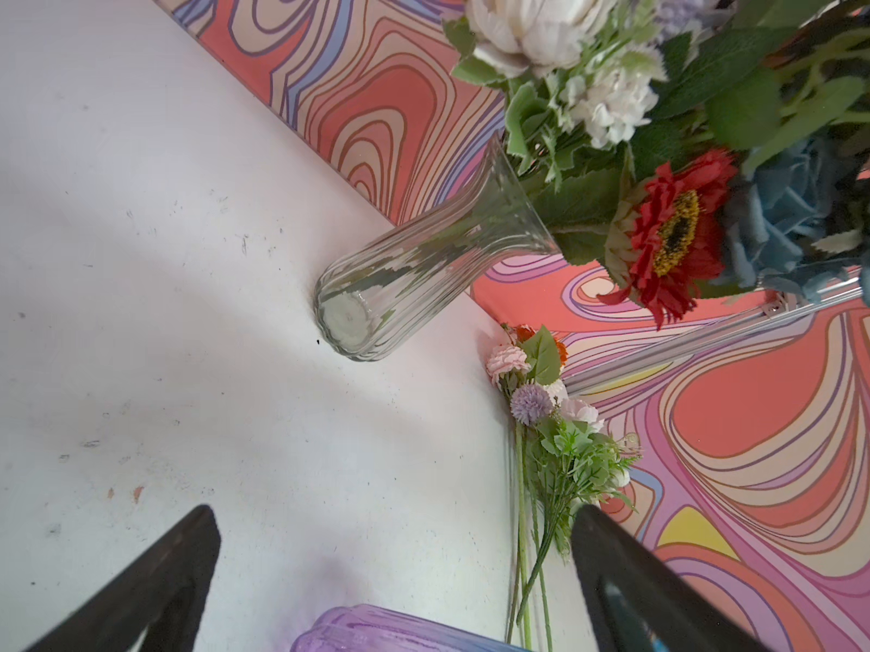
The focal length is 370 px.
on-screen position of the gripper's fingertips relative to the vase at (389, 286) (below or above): below
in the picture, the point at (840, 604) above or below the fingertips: below
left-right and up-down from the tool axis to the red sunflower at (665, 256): right by 147 mm, then up by 28 mm
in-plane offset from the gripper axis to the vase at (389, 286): left by 3 mm, then down by 29 mm
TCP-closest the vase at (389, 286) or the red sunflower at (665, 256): red sunflower
